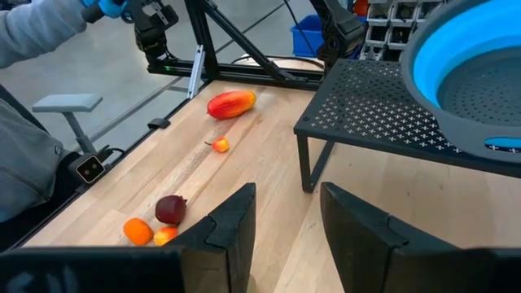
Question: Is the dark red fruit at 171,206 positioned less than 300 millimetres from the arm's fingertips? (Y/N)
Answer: N

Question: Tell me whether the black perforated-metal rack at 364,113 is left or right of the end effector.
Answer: right

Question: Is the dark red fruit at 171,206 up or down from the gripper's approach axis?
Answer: down

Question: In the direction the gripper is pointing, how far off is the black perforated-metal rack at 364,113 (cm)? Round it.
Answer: 27 centimetres

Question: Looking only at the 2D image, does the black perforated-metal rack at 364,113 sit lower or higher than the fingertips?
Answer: higher

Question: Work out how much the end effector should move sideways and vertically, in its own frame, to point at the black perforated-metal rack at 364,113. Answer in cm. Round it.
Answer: 13 centimetres right, 3 centimetres down

